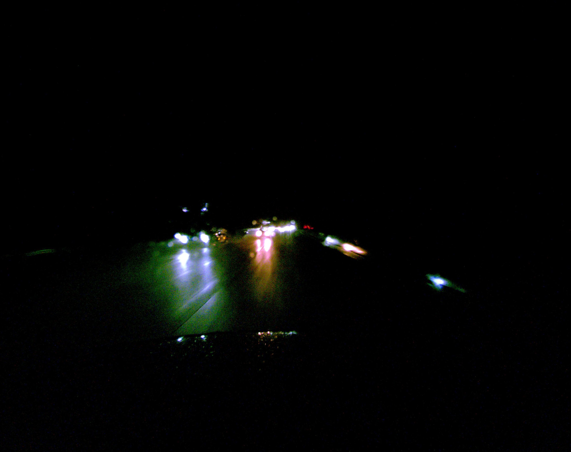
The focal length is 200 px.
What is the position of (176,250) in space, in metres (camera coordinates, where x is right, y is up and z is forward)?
(-8.88, -1.78, 16.18)

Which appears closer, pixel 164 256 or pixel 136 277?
pixel 136 277

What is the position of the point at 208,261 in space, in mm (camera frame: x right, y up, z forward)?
(-3926, -1677, 10145)

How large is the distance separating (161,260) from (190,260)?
6.21ft

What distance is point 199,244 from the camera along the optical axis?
1719 centimetres

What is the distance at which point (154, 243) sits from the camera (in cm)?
2283

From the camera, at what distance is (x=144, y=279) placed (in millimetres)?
6852

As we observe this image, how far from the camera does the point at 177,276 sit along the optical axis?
728 cm

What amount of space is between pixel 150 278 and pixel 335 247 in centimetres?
969

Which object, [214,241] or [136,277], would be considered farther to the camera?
[214,241]

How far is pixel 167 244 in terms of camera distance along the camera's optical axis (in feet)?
71.3

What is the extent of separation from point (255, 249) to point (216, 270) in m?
7.53

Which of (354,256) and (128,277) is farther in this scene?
(354,256)

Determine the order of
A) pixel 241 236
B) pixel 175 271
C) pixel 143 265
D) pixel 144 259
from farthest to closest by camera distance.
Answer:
pixel 241 236 > pixel 144 259 > pixel 143 265 > pixel 175 271

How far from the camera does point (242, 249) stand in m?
15.8

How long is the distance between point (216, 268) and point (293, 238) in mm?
18218

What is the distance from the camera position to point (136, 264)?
999 cm

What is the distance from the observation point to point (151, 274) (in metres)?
7.72

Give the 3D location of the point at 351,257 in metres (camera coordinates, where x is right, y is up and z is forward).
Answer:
(3.04, -1.38, 9.45)

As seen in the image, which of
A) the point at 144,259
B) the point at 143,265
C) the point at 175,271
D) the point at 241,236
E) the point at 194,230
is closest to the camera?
the point at 175,271

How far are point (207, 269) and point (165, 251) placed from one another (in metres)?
9.85

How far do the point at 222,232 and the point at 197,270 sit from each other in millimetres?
12681

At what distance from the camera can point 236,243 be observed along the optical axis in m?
20.7
